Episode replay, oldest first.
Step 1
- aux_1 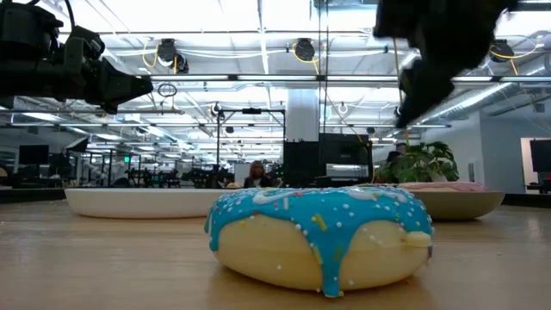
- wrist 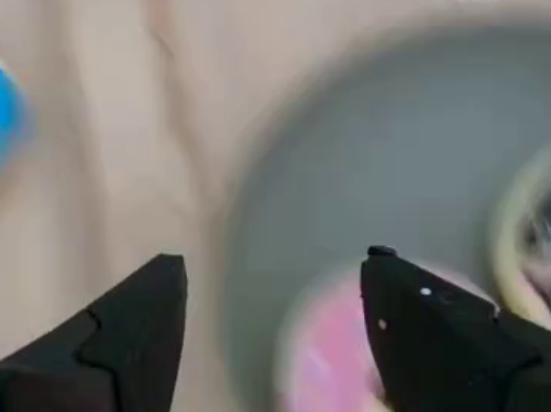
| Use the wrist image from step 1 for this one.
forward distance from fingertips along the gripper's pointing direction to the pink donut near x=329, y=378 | 34 mm |
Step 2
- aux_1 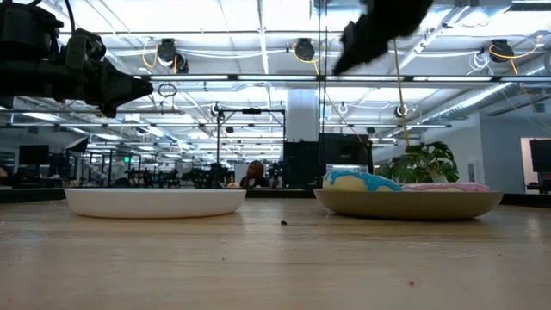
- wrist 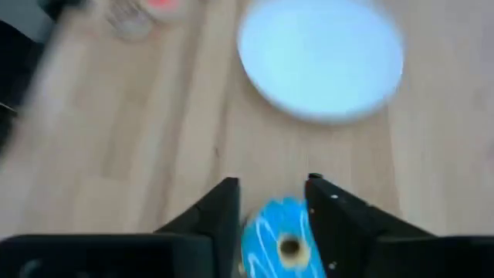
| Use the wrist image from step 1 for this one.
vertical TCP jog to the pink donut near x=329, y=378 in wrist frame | down 63 mm |
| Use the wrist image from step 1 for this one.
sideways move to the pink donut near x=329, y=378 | right 23 mm |
